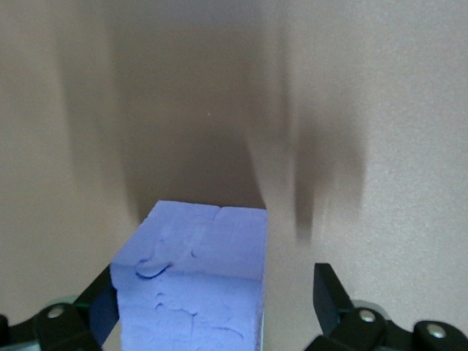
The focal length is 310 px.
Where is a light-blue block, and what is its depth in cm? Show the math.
Location: (188, 273)
Edges: (111, 275), (263, 275)
Span in the image = 263 − 111 = 152 px
Actual span ≈ 6.0 cm
Depth = focal length × actual span ÷ span in the image = 310 × 6.0 ÷ 152 = 12.2 cm
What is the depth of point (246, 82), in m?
0.153
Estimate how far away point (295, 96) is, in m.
0.150
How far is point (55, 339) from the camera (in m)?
0.088
